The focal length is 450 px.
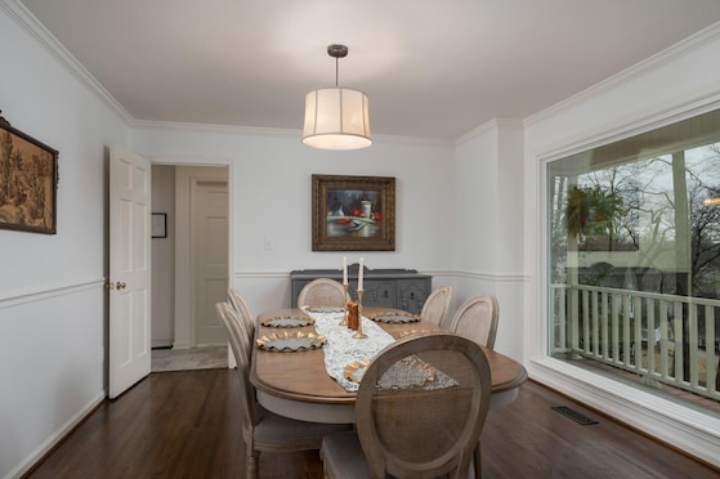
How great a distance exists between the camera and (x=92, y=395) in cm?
328

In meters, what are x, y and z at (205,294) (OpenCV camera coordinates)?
(-1.87, 0.67, 5.44)

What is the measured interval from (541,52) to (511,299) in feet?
7.47

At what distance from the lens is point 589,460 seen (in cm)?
247

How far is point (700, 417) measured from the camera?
254cm

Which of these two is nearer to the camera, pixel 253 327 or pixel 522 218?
pixel 253 327

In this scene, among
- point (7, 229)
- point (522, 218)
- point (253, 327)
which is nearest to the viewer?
point (7, 229)

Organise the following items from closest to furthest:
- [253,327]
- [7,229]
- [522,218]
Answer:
[7,229], [253,327], [522,218]

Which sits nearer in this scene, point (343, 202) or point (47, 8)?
point (47, 8)

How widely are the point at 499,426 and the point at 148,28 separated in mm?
3215

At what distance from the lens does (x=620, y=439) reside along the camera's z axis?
9.02 ft

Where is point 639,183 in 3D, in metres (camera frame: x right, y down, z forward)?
(1.97, -0.39, 3.11)

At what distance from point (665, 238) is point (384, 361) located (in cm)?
258

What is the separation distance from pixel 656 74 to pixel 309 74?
7.38ft

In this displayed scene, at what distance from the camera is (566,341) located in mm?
3880

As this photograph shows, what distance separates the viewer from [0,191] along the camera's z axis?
218 cm

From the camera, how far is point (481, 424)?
4.51ft

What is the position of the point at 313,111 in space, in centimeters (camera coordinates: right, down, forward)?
(-25, -70, 246)

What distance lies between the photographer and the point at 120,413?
3223 millimetres

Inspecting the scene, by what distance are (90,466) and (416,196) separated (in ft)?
12.0

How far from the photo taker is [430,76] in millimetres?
3145

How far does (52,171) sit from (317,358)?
2029 mm

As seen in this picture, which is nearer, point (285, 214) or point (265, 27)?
point (265, 27)
